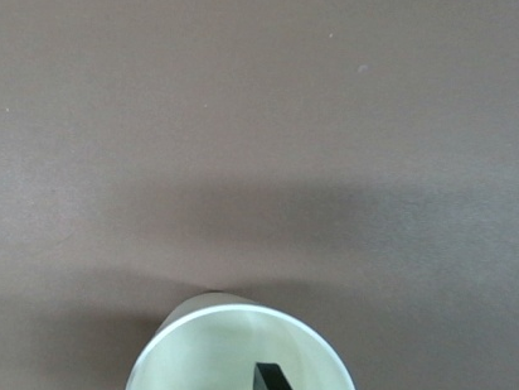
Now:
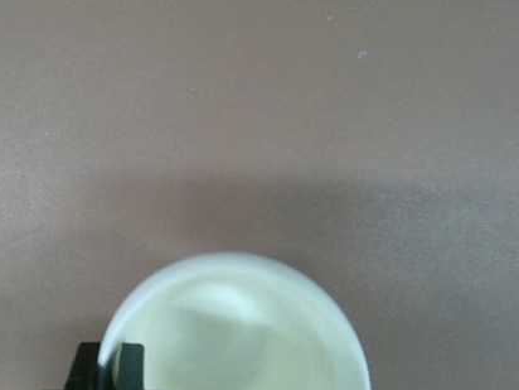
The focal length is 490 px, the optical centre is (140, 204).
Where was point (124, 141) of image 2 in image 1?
[143, 156]
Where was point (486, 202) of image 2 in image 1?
[487, 201]
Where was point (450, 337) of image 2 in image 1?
[456, 330]
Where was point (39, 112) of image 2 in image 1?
[66, 132]
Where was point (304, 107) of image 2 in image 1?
[309, 119]
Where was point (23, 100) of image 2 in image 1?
[51, 121]
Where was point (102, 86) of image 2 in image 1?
[122, 106]
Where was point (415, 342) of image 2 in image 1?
[423, 335]
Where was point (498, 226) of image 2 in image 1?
[498, 224]
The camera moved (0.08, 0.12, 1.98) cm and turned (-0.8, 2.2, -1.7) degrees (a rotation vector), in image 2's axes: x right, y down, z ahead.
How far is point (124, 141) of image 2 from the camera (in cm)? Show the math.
Same point in image 1: (143, 156)
Lens distortion: small
Corrected for the turn = (143, 156) rotated by (0.8, -2.2, 1.7) degrees = (126, 149)
Parallax in y = 149 - 141 = 8 px, too small to triangulate
Depth by eye: about 22.4 cm
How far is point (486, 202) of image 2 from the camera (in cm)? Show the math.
Same point in image 1: (487, 201)
Lens distortion: too large to triangulate
Depth by eye: about 22.1 cm
